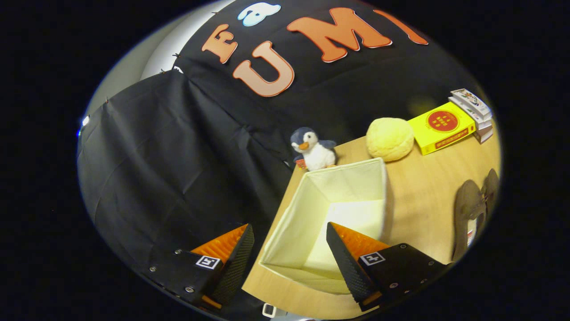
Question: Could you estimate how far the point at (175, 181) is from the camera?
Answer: About 58 centimetres from the camera.

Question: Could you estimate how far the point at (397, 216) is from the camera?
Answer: About 25 centimetres from the camera.

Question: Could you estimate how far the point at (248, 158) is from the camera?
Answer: About 89 centimetres from the camera.

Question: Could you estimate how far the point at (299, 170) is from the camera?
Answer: About 72 centimetres from the camera.

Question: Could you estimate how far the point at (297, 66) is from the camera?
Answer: About 49 centimetres from the camera.

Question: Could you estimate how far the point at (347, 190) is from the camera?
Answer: About 34 centimetres from the camera.

